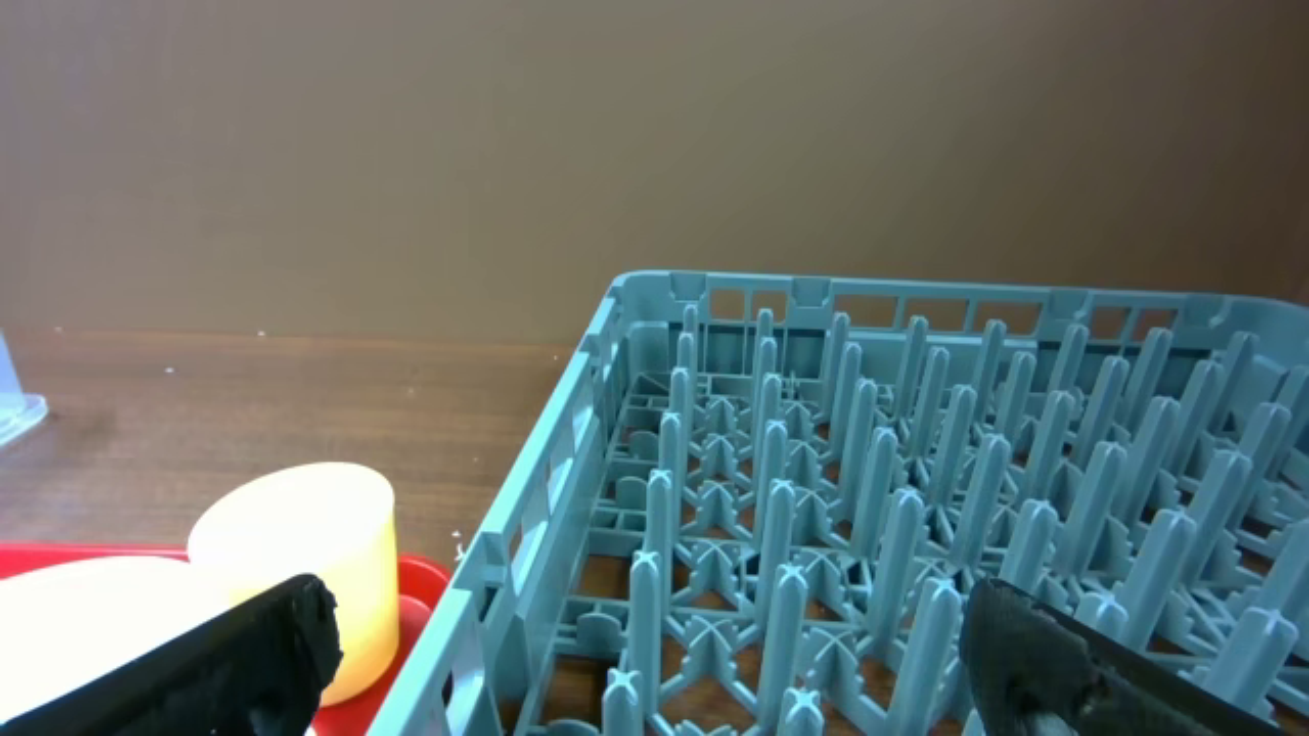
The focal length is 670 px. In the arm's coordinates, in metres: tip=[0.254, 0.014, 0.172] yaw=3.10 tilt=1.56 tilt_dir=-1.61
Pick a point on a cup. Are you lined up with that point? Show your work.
Cup: pixel (309, 553)
Going straight down, the gripper lands: below the image
Error right in the image ≈ -0.131 m
Error up in the image ≈ 0.129 m
Image right, in the arm's axes = (cos(yaw), sin(yaw)) = (cos(3.10), sin(3.10)) = (-0.999, 0.042)
Image up, in the arm's axes = (-sin(yaw), cos(yaw)) = (-0.042, -0.999)
Move = error right × image right + error up × image up = -0.131 × (-0.999, 0.042) + 0.129 × (-0.042, -0.999) = (0.125, -0.134) m
Goal = tip + move = (0.254, 0.014) + (0.125, -0.134) = (0.379, -0.120) m
Length of the move = √(0.125² + (-0.134)²) = 0.183 m
Lined up (within 0.02 m)? 0.183 ≥ 0.02, so no
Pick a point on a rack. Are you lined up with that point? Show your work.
Rack: pixel (921, 514)
Going straight down, the gripper lands: below the image
Error right in the image ≈ 0.114 m
Error up in the image ≈ 0.153 m
Image right, in the arm's axes = (cos(yaw), sin(yaw)) = (cos(3.10), sin(3.10)) = (-0.999, 0.042)
Image up, in the arm's axes = (-sin(yaw), cos(yaw)) = (-0.042, -0.999)
Move = error right × image right + error up × image up = 0.114 × (-0.999, 0.042) + 0.153 × (-0.042, -0.999) = (-0.120, -0.148) m
Goal = tip + move = (0.254, 0.014) + (-0.120, -0.148) = (0.134, -0.134) m
Length of the move = √((-0.120)² + (-0.148)²) = 0.191 m
Lined up (within 0.02 m)? 0.191 ≥ 0.02, so no
